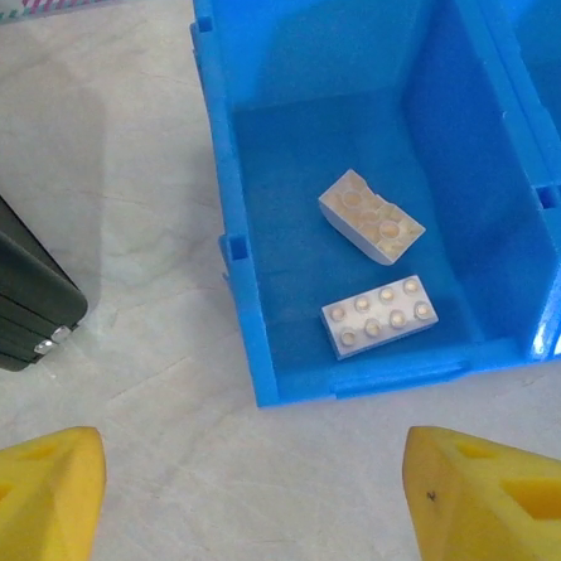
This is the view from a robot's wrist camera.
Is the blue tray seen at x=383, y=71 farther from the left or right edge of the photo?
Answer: left
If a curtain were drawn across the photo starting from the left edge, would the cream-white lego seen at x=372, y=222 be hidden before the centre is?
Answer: no
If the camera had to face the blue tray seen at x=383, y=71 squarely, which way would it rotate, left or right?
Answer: right
